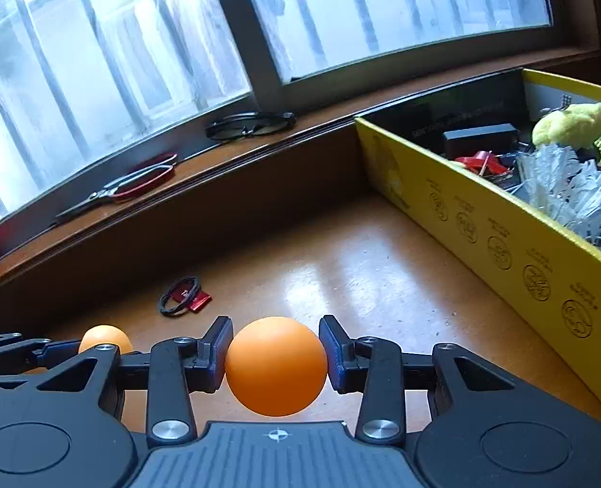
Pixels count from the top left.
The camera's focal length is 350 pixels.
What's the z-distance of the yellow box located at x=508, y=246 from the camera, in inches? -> 9 in.
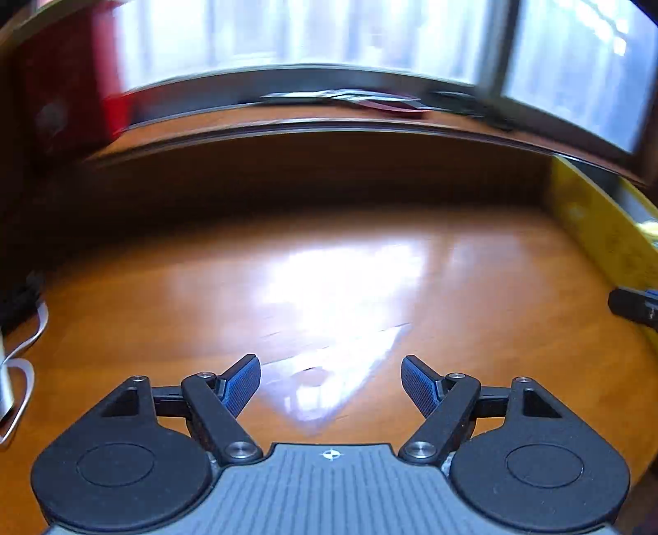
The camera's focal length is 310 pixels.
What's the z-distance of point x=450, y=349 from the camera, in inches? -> 9 in.
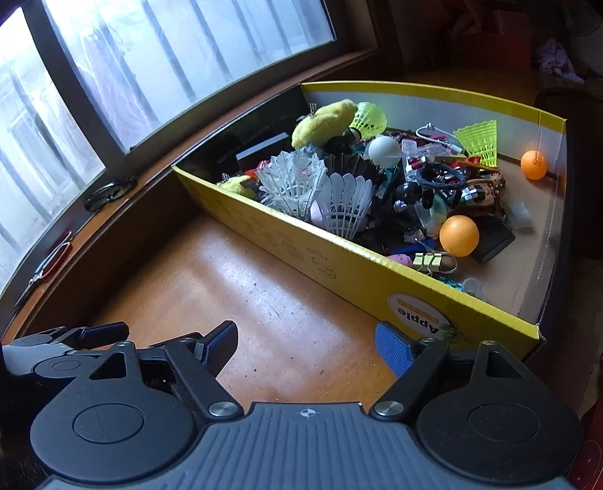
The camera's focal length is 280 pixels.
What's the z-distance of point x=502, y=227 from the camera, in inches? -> 10 in.
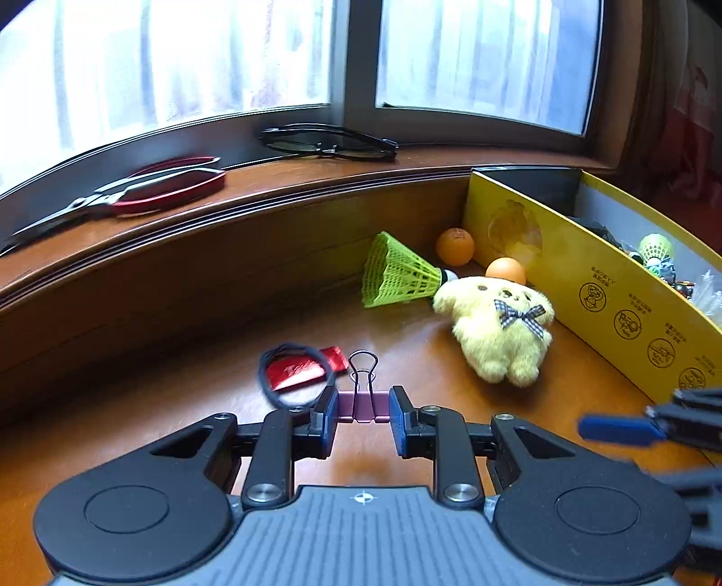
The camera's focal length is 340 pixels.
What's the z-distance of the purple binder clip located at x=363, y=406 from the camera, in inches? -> 5 in.
